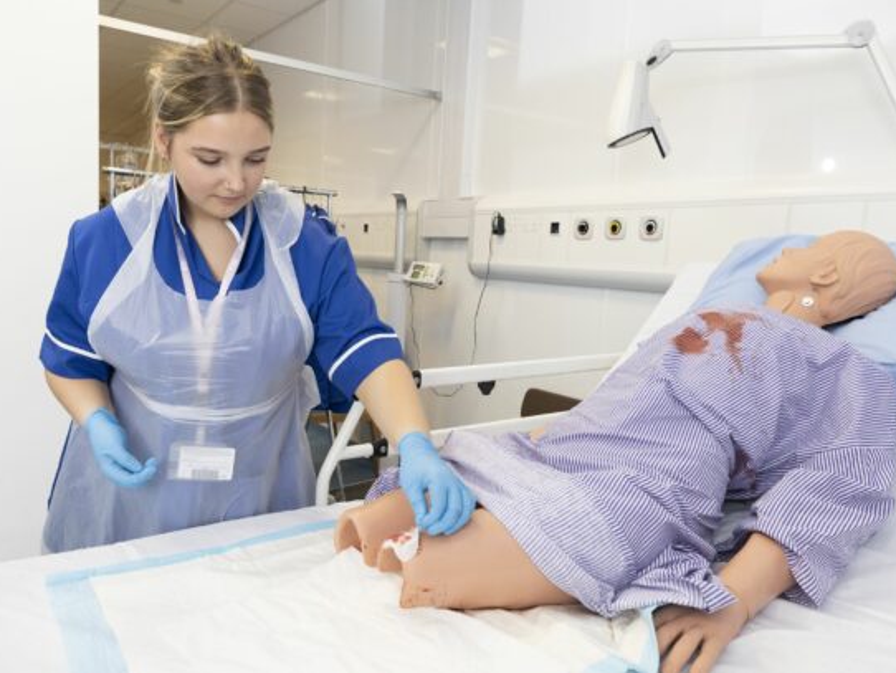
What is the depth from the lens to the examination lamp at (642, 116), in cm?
151.5
